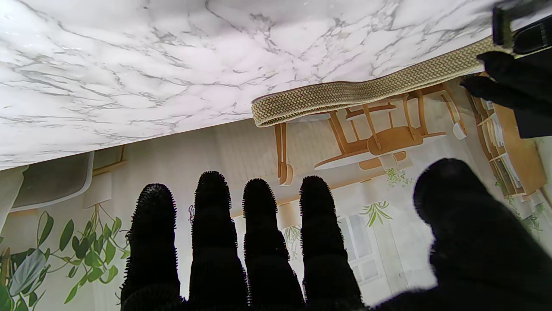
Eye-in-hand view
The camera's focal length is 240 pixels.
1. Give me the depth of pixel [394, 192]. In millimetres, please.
About 571 millimetres
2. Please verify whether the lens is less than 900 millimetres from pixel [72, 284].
Yes
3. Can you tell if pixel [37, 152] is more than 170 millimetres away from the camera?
Yes
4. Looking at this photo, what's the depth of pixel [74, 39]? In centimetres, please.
About 13.5 centimetres
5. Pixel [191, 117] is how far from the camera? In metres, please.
About 0.355 metres
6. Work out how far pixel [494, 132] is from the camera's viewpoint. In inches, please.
About 28.4 inches
